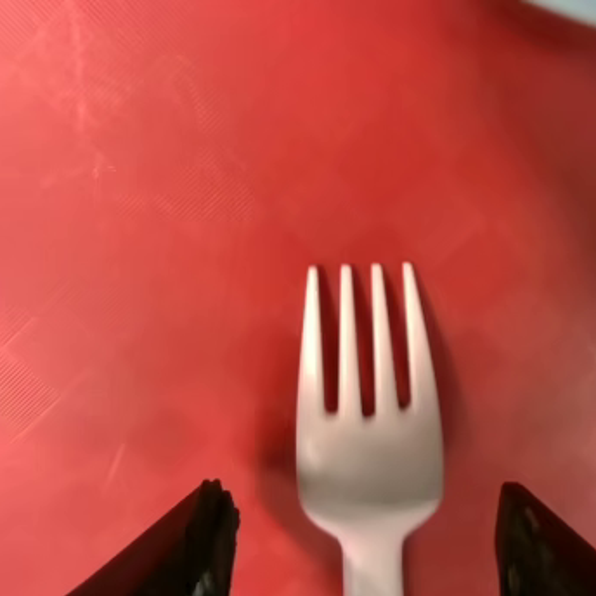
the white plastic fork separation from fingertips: 1 cm.
